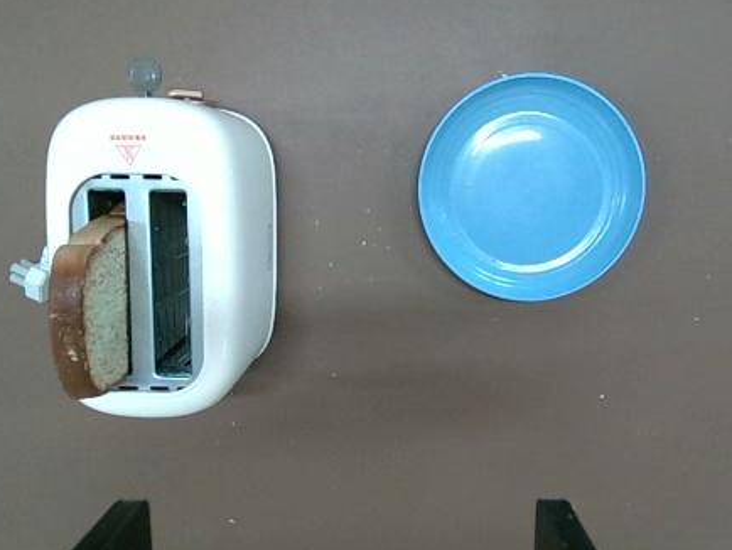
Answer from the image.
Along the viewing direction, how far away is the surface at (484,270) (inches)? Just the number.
23.2
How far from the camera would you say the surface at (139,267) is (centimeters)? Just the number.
44.8
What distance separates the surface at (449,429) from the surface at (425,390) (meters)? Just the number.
0.045
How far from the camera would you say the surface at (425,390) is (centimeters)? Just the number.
62.2
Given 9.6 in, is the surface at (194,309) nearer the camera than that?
No
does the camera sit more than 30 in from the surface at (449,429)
No
